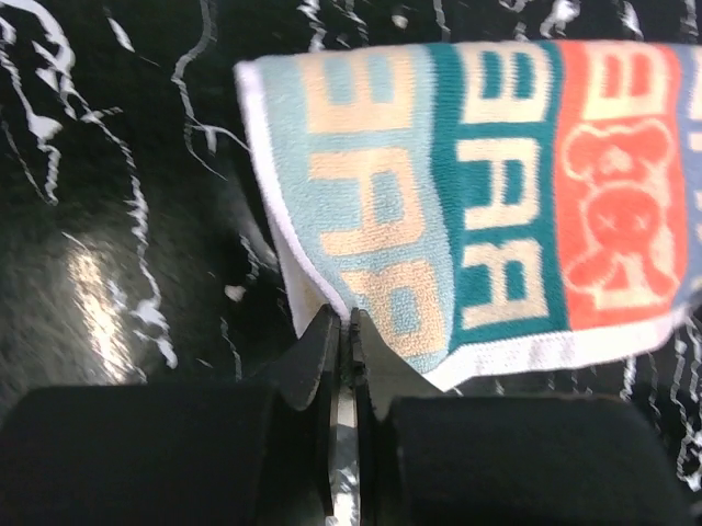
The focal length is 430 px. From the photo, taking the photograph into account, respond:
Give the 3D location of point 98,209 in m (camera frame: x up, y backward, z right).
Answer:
(0.020, -0.145, -0.087)

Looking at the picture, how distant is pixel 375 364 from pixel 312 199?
0.241 feet

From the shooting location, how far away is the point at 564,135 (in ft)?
0.58

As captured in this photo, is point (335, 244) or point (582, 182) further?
point (582, 182)

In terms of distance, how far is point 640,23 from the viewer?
0.21 metres

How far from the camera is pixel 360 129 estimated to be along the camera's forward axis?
15.0cm

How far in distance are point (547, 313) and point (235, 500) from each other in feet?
0.56

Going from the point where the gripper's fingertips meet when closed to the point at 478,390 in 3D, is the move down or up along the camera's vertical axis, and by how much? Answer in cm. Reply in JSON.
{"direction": "down", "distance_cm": 4.1}

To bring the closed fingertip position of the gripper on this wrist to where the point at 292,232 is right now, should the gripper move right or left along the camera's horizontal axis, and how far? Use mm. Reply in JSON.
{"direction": "left", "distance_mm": 19}

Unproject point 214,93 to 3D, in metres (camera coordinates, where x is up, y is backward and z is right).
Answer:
(0.062, -0.152, -0.049)

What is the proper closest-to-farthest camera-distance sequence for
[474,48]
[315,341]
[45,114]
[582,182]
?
[315,341] → [45,114] → [474,48] → [582,182]

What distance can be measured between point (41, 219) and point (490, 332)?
170mm

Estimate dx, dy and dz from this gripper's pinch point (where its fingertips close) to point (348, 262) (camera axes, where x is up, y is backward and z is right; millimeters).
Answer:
(21, -4, 0)

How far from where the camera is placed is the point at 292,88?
0.472 feet

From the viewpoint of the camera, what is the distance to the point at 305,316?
0.15 metres

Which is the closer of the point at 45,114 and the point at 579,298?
the point at 45,114

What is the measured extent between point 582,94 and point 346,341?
0.14 m

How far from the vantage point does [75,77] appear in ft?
0.45

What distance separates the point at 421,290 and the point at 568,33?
14.3 centimetres

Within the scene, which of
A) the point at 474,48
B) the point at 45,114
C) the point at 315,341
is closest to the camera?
the point at 315,341

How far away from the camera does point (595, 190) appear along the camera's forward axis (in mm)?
184

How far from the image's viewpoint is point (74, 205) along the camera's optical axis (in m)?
0.14

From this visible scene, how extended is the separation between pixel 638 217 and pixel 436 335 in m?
0.11

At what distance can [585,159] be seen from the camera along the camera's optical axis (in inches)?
7.15

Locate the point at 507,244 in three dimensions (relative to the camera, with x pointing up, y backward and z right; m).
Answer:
(0.009, -0.176, 0.064)

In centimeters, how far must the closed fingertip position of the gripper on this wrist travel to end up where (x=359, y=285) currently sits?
1.5

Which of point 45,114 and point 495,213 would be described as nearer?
point 45,114
